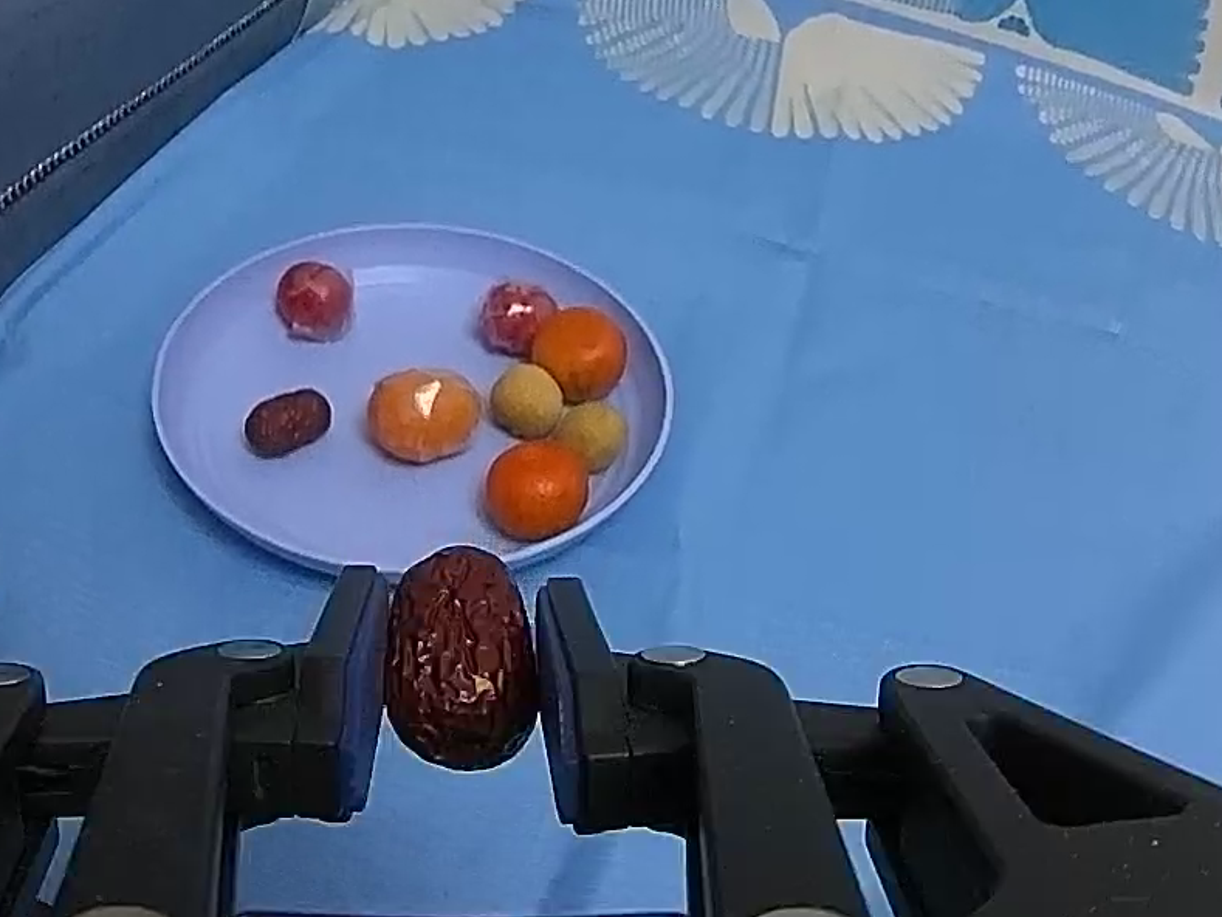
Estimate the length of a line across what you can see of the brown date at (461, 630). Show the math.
Actual span ≈ 2.6 cm
Edge pixels: (461, 547), (461, 770)
Apparent span = 770 - 547 = 223 px
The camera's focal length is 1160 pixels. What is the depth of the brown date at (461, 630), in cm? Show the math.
Distance = focal length · actual span / apparent span = 1160 · 2.6 / 223 = 13.5 cm
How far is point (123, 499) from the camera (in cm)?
41.5
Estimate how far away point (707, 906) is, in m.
0.062
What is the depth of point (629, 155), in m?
0.619
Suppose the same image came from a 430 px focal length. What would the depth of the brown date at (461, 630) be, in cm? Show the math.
Distance = focal length · actual span / apparent span = 430 · 2.6 / 223 = 5.0 cm
